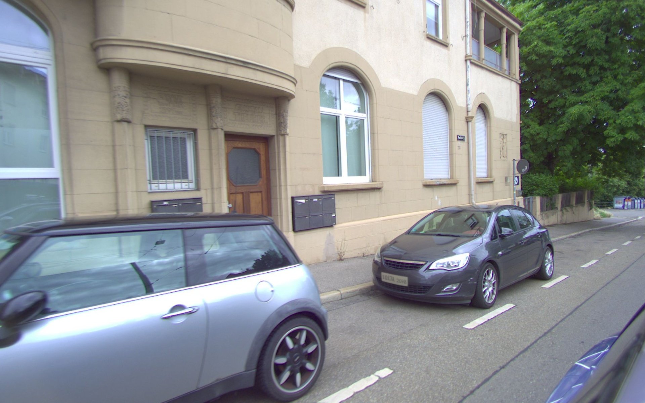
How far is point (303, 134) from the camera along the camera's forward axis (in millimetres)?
6949

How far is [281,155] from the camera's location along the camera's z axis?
6.51 meters

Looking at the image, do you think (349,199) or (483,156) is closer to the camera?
(349,199)

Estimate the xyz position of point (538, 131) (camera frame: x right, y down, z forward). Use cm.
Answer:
(1117, -324, 1692)

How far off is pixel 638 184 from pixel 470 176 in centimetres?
6526

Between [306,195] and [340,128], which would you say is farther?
[340,128]

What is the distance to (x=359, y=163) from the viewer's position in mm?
8849

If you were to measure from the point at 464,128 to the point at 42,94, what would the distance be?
11.3 meters

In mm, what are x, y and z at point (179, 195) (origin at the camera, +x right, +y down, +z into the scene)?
(-2225, -28, 5338)

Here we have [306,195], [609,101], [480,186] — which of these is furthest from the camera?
[609,101]

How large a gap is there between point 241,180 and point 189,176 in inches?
39.6

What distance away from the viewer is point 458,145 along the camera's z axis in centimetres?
1122

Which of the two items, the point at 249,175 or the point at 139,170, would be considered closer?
the point at 139,170

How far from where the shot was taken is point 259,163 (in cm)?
665

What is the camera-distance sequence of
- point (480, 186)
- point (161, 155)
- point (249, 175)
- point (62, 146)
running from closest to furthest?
point (62, 146)
point (161, 155)
point (249, 175)
point (480, 186)

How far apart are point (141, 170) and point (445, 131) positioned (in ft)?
30.8

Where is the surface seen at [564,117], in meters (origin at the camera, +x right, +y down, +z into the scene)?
(12.09, -3.80, 16.34)

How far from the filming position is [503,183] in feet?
44.7

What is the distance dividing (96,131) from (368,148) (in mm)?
5968

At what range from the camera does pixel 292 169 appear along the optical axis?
22.2 feet

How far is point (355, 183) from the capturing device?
7853 mm

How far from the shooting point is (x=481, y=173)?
41.9 ft

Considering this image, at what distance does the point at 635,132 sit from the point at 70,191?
2000 cm
